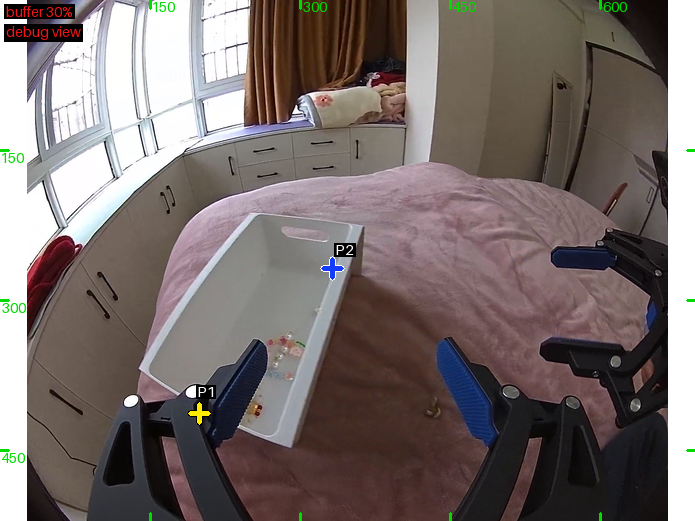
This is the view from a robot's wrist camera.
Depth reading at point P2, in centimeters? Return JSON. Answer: {"estimate_cm": 40.6}
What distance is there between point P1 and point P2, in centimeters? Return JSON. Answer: {"estimate_cm": 35.0}
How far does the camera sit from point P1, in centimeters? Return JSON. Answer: {"estimate_cm": 6.1}
